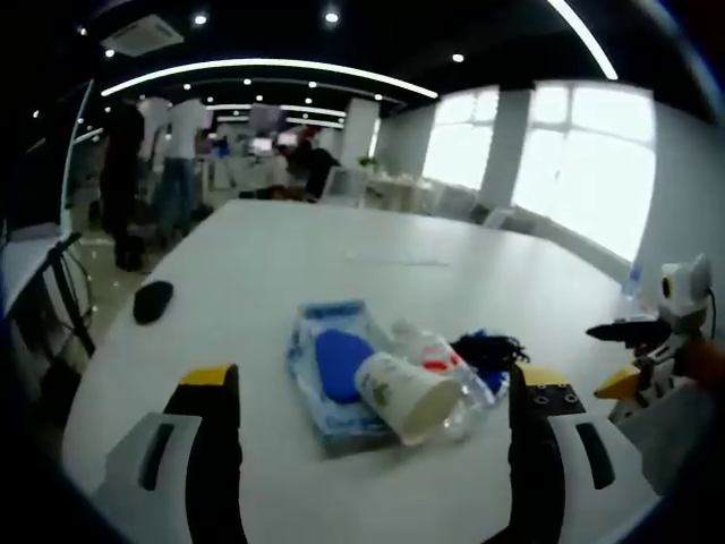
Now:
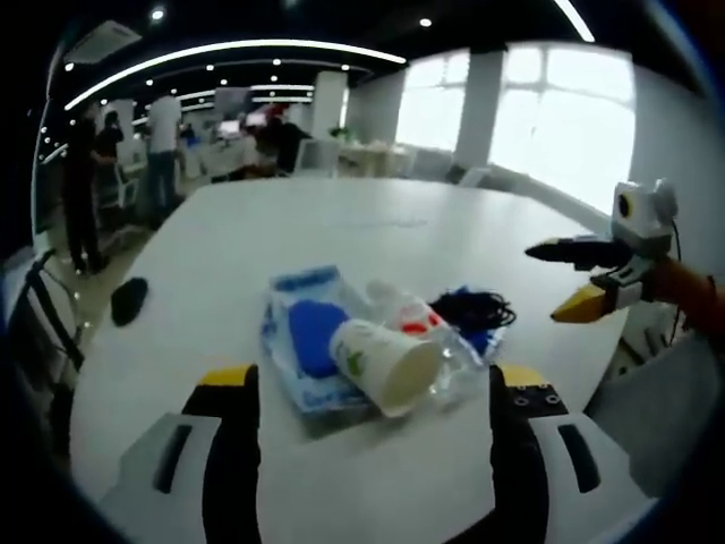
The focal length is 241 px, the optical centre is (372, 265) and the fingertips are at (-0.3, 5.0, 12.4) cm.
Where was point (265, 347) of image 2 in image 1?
[290, 371]
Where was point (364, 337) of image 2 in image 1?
[389, 370]
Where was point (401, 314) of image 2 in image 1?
[424, 352]
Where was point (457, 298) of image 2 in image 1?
[475, 340]
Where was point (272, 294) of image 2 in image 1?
[300, 321]
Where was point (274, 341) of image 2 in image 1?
[299, 366]
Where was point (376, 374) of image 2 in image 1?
[400, 405]
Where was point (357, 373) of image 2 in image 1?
[382, 403]
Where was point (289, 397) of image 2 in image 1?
[312, 419]
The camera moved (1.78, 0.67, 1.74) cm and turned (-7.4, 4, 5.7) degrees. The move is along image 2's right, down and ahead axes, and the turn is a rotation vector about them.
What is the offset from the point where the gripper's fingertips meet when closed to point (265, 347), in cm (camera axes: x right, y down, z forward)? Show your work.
Match in image 1: (290, 371)
Lens distortion: too large to triangulate
Depth ~ 23.6 cm
Right of the camera ~ -11.7 cm
Down from the camera ~ 9.0 cm
From the fingertips = (right, down, depth) - fingertips = (-11.7, 9.0, 23.6) - (-0.3, 5.0, 12.4) = (-11.4, 4.0, 11.2) cm
Between the fingers? no
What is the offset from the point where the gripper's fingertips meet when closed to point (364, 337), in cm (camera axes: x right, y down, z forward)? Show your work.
Match in image 1: (389, 370)
Lens distortion: too large to triangulate
Depth ~ 19.0 cm
Right of the camera = (x - centre x) * depth / focal length = (364 - 372) * 19.0 / 241 = -0.6 cm
Down from the camera = (y - centre y) * depth / focal length = (337 - 265) * 19.0 / 241 = 5.7 cm
From the fingertips = (right, down, depth) - fingertips = (-0.6, 5.7, 19.0) - (-0.3, 5.0, 12.4) = (-0.3, 0.7, 6.6) cm
Between the fingers? no
